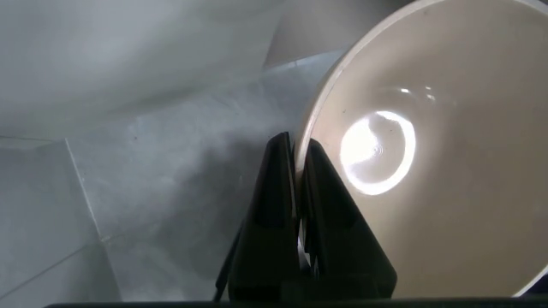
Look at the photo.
**Checking: how far is the surface at [266, 100] from the bowl at [429, 154] in centimetres?**
54.7 cm

**please estimate depth for the bowl at [429, 154]
Report lengths in centimetres.**
16.2 cm

**Give the 3D distance separating the surface at [68, 228] and the surface at [170, 197]. Report lengths in centimetres.**
20.3 cm

**Distance of the surface at [170, 197] from the lens in centimetres?**
66.3 cm

